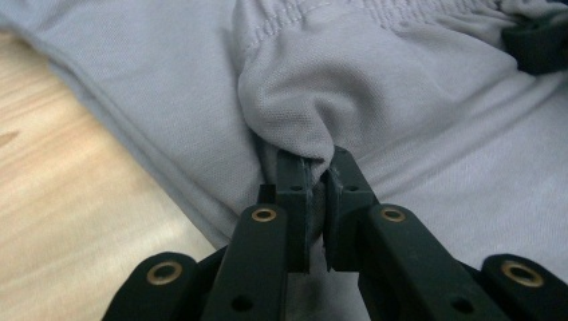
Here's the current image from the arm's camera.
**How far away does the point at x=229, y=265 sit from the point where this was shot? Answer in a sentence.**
Seen from the camera, the point at x=229, y=265 lies at a depth of 5.5cm.

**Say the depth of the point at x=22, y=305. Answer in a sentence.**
The estimated depth of the point at x=22, y=305 from the camera is 10.0cm.

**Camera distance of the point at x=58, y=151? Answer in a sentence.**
The range from the camera to the point at x=58, y=151 is 12.3cm.

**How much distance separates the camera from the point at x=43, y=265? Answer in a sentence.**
From the viewpoint of this photo, the point at x=43, y=265 is 10.5cm away.

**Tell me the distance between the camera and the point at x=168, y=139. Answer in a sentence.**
Along the camera's viewing axis, the point at x=168, y=139 is 9.7cm out.

